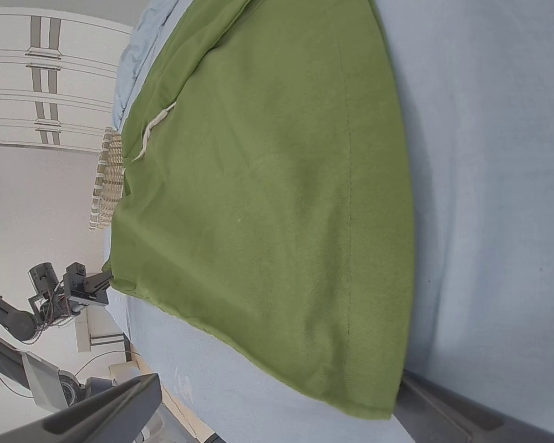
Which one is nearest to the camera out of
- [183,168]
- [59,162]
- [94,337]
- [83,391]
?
[183,168]

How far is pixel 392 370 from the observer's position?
0.07 metres

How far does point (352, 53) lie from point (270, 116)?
5.3 centimetres

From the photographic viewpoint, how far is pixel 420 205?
0.241 feet

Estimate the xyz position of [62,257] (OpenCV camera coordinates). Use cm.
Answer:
(-283.3, 36.2, 238.5)

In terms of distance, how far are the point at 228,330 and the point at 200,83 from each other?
0.22 meters

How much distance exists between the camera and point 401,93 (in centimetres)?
8.2

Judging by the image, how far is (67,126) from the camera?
1552 millimetres

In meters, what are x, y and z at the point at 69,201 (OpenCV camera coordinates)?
(-2.668, -0.368, 2.432)

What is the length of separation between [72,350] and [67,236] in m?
1.50

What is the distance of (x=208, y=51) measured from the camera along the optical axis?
202mm

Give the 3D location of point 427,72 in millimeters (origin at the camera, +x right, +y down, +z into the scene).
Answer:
(56, -58, 75)

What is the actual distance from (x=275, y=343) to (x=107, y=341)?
144.38 inches

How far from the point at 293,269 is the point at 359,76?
8.8cm

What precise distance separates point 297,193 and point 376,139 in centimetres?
4.0

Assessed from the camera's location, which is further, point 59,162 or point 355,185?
point 59,162

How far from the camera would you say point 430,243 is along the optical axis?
0.07 metres

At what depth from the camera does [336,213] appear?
0.09 metres

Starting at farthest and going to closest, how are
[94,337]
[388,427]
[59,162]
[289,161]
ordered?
[94,337]
[59,162]
[289,161]
[388,427]

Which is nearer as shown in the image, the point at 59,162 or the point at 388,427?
the point at 388,427

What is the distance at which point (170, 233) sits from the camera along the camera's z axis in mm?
193

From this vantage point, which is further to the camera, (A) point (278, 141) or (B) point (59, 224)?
(B) point (59, 224)

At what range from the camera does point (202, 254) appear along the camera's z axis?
0.519 ft
